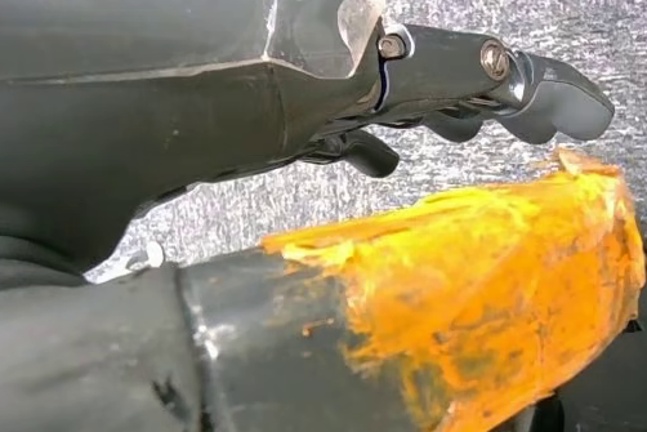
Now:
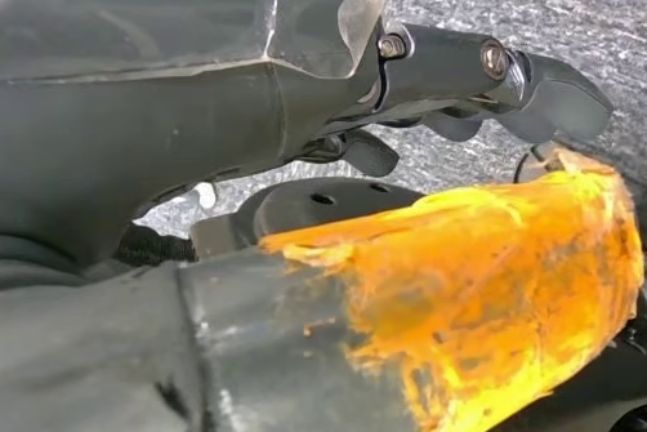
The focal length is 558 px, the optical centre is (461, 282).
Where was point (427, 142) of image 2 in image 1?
hidden
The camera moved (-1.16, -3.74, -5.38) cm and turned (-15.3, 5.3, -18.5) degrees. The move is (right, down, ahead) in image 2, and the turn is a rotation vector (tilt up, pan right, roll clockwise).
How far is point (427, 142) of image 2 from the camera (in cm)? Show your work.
Same point in image 1: hidden, so can't triangulate
Depth ~ 72.1 cm
